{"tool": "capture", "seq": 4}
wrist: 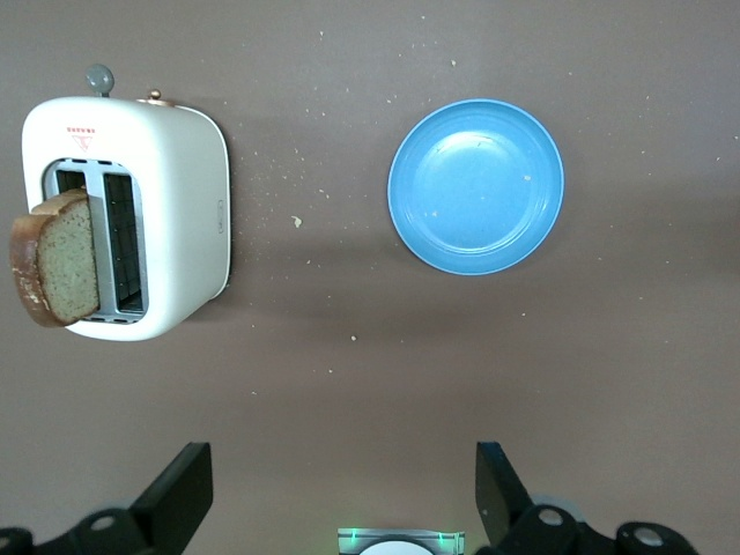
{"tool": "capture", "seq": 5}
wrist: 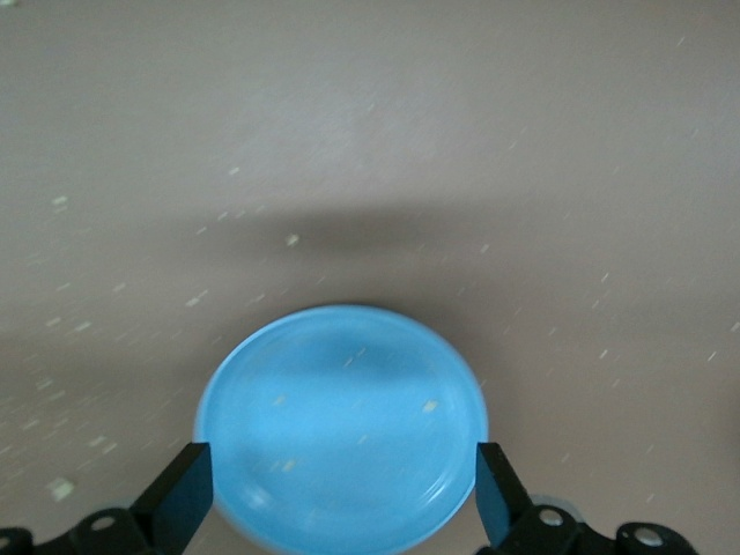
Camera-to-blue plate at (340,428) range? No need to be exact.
Approx. 33 cm

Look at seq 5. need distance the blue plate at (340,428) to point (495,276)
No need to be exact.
Approx. 16 cm

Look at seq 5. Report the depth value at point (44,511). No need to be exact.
Approx. 34 cm

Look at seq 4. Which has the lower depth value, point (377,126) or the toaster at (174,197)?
The toaster at (174,197)

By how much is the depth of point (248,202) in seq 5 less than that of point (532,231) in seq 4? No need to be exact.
23 cm

